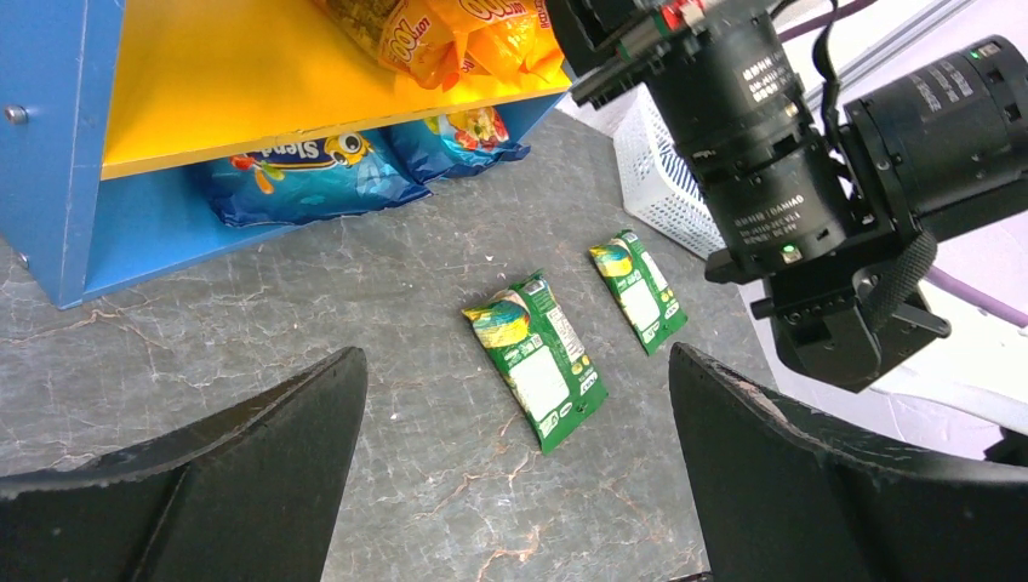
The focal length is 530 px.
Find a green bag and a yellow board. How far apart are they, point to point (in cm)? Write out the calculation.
Green bag: pixel (530, 340), depth ≈ 52.9 cm
Yellow board: pixel (244, 78), depth ≈ 31.3 cm
Difference in the image plane ≈ 24.9 cm
Depth difference = 52.9 - 31.3 = 21.6 cm
Straight-line distance = √(difference in the image plane² + depth difference²) = √(24.9² + 21.6²) = 33.0 cm
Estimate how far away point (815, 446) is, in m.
0.08
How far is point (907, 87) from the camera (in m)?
0.20
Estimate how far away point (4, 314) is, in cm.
30.4
